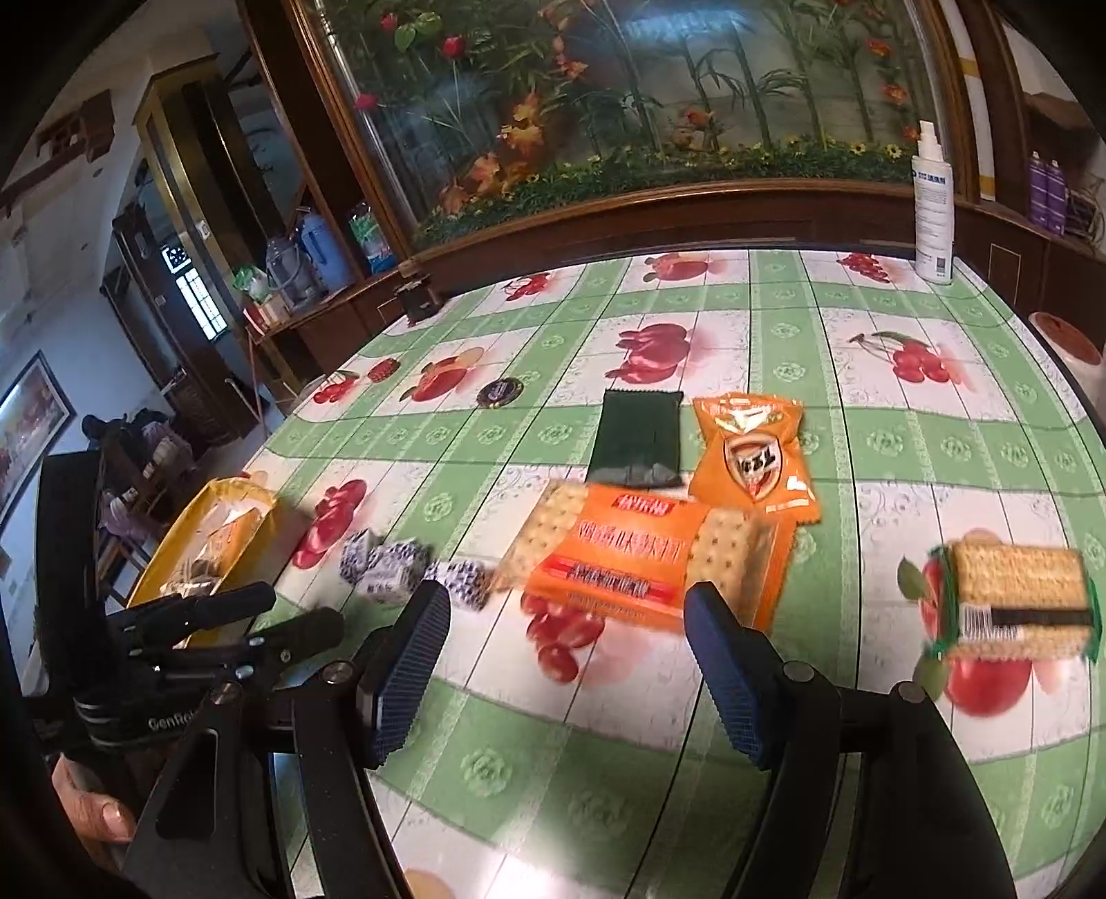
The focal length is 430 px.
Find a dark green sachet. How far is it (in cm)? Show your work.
Position in the image: (636, 440)
Opposite edges: (595, 438), (680, 440)
Apparent size = √((680 − 595)² + (440 − 438)²) = 85 px
Physical size ≈ 5.0 cm
Distance from the camera = focal length × physical size / apparent size = 430 × 5.0 / 85 = 25.3 cm
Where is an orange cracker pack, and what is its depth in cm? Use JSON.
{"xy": [643, 554], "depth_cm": 16.5}
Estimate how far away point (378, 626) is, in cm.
20.6
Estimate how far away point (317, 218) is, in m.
1.22
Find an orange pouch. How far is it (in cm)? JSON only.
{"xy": [751, 453], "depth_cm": 19.2}
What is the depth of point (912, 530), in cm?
14.6
